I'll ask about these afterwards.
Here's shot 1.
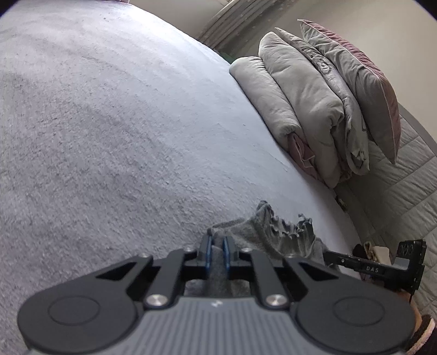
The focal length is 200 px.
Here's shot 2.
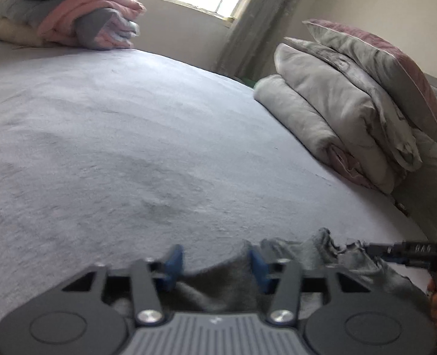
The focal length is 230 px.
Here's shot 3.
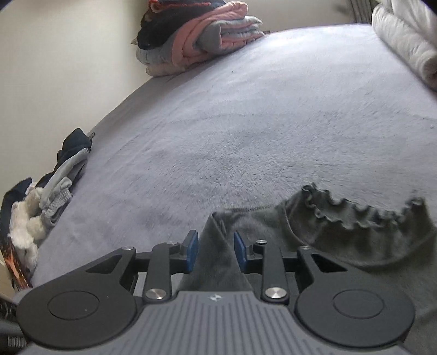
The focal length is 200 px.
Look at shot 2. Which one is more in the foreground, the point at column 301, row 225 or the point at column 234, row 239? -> The point at column 234, row 239.
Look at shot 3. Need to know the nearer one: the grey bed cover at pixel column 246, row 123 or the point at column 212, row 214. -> The point at column 212, row 214.
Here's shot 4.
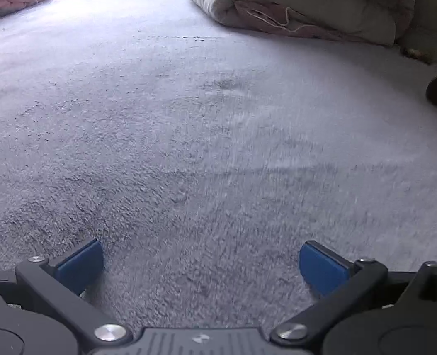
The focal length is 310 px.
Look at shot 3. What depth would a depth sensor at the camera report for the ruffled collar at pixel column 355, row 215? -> 0.150 m.
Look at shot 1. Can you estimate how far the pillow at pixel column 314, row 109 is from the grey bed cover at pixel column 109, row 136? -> 0.532 m.
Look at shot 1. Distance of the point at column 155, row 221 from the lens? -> 0.141 m.
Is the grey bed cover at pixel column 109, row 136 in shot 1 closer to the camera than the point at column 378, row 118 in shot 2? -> Yes.
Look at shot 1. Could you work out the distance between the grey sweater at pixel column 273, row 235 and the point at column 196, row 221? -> 0.103 m.
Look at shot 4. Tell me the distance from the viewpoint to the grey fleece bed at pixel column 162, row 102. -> 0.283 m.
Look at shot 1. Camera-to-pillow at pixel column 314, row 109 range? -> 0.493 m.
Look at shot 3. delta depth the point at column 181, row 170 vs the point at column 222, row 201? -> 0.082 m.
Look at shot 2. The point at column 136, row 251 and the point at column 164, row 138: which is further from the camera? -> The point at column 164, row 138.
